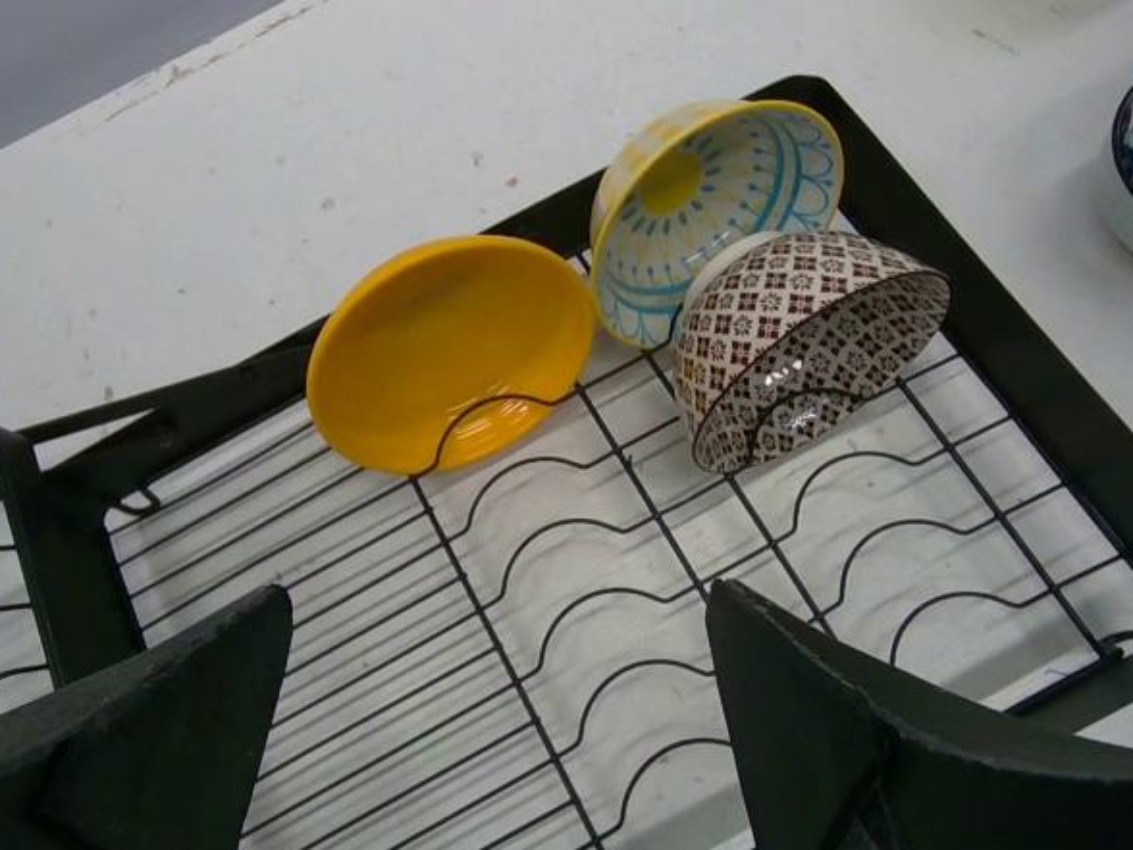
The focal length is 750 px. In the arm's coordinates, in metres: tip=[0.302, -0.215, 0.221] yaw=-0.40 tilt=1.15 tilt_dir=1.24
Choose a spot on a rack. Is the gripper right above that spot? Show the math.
Rack: pixel (498, 750)
Spot straight below the gripper: (584, 655)
Gap right in the picture ≈ -0.040 m
Gap up in the picture ≈ -0.042 m
Picture right, in the arm's axes = (cos(yaw), sin(yaw)) = (cos(-0.40), sin(-0.40)) = (0.921, -0.389)
Picture up, in the arm's axes = (-sin(yaw), cos(yaw)) = (0.389, 0.921)
Move = gap right × picture right + gap up × picture up = -0.040 × (0.921, -0.389) + (-0.042) × (0.389, 0.921) = (-0.053, -0.023) m
New position = tip + move = (0.302, -0.215) + (-0.053, -0.023) = (0.249, -0.238) m
Distance to move = √((-0.053)² + (-0.023)²) = 0.058 m
Lined up (within 0.02 m)? 0.058 ≥ 0.02, so no
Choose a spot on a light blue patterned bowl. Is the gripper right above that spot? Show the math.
Light blue patterned bowl: pixel (754, 168)
Spot straight below the gripper: (584, 655)
Gap right in the picture ≈ 0.086 m
Gap up in the picture ≈ 0.215 m
Picture right, in the arm's axes = (cos(yaw), sin(yaw)) = (cos(-0.40), sin(-0.40)) = (0.921, -0.389)
Picture up, in the arm's axes = (-sin(yaw), cos(yaw)) = (0.389, 0.921)
Move = gap right × picture right + gap up × picture up = 0.086 × (0.921, -0.389) + 0.215 × (0.389, 0.921) = (0.163, 0.165) m
New position = tip + move = (0.302, -0.215) + (0.163, 0.165) = (0.465, -0.050) m
Distance to move = √(0.163² + 0.165²) = 0.232 m
Lined up (within 0.02 m)? 0.232 ≥ 0.02, so no
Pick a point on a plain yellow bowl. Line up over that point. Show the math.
Plain yellow bowl: pixel (463, 322)
Spot straight below the gripper: (584, 655)
Gap right in the picture ≈ -0.047 m
Gap up in the picture ≈ 0.140 m
Picture right, in the arm's axes = (cos(yaw), sin(yaw)) = (cos(-0.40), sin(-0.40)) = (0.921, -0.389)
Picture up, in the arm's axes = (-sin(yaw), cos(yaw)) = (0.389, 0.921)
Move = gap right × picture right + gap up × picture up = -0.047 × (0.921, -0.389) + 0.140 × (0.389, 0.921) = (0.011, 0.147) m
New position = tip + move = (0.302, -0.215) + (0.011, 0.147) = (0.313, -0.068) m
Distance to move = √(0.011² + 0.147²) = 0.147 m
Lined up to begin with (within 0.02 m)? 0.147 ≥ 0.02, so no
